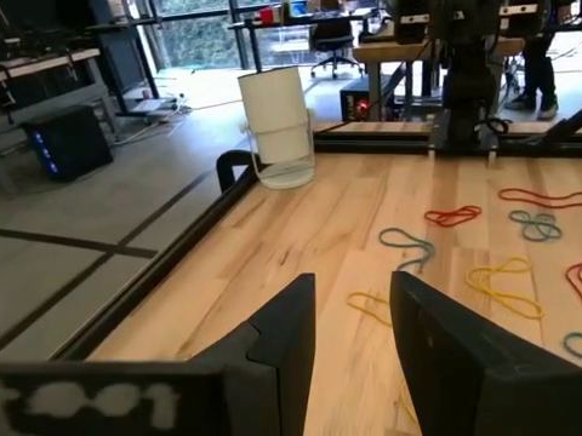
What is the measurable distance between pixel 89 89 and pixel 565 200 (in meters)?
3.813

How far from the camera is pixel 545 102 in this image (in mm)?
2971

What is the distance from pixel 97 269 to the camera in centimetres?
206.6

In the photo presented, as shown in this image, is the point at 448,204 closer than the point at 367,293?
No

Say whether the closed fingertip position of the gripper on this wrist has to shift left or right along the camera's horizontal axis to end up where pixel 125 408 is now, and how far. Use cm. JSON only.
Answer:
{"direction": "left", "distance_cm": 3.4}

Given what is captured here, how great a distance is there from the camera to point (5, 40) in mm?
3046

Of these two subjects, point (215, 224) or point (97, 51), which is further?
point (97, 51)

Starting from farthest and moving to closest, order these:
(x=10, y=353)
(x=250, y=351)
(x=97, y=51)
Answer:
(x=97, y=51)
(x=10, y=353)
(x=250, y=351)

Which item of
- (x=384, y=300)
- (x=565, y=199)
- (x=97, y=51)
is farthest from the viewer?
(x=97, y=51)

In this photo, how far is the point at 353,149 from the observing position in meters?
0.803

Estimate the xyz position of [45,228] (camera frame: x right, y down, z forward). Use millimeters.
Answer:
(-1521, 65, 2545)

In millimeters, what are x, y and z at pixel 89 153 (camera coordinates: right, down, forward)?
(-1562, -504, 3168)

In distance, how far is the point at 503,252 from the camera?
46.9 cm

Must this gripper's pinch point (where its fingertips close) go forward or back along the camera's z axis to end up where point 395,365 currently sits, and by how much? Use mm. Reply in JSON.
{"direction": "forward", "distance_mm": 253}

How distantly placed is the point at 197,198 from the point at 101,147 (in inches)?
46.01

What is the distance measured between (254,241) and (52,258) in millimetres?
2063

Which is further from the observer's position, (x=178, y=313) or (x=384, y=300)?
(x=178, y=313)

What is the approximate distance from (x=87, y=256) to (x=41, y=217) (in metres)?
0.769

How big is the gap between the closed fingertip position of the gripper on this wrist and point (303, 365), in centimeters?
3.5

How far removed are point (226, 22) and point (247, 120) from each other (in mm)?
4648

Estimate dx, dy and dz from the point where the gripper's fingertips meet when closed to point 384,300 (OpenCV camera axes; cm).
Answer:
(8.8, 7.3, 32.5)

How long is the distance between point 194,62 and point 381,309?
17.141 ft

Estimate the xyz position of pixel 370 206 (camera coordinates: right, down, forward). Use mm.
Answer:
(126, -18, 614)

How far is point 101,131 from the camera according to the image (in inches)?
125.56

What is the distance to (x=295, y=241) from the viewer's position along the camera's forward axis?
1.845 ft

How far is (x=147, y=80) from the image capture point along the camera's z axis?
461.2cm

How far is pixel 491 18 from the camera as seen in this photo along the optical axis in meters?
0.476
